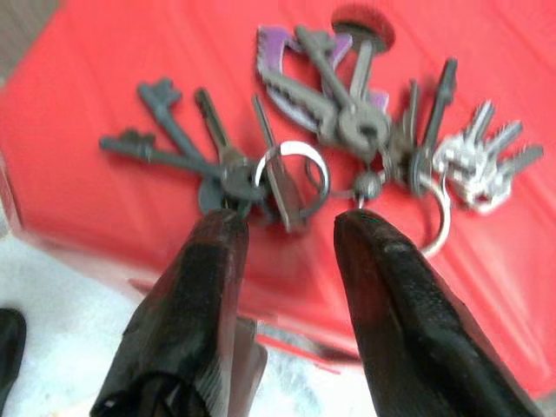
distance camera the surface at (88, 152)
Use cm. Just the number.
12.4
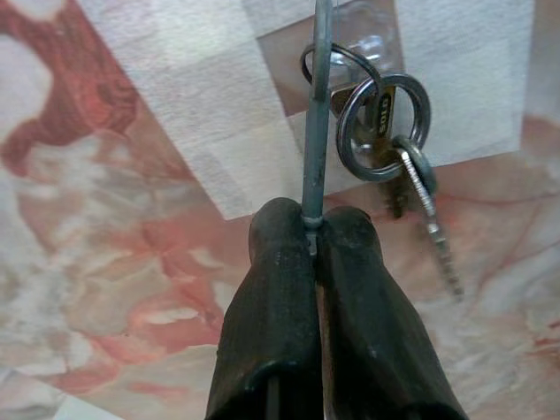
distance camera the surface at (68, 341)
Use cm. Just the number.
16.9
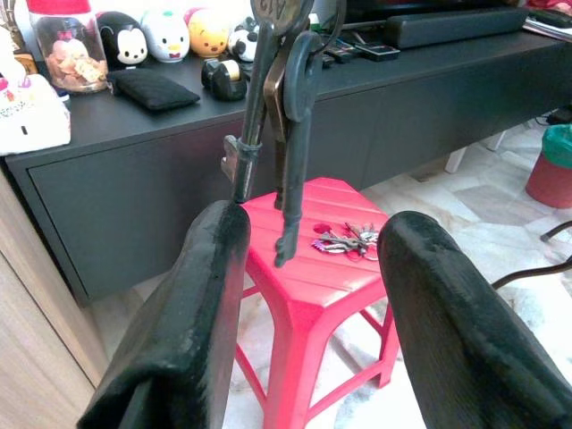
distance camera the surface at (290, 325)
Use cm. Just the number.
53.0
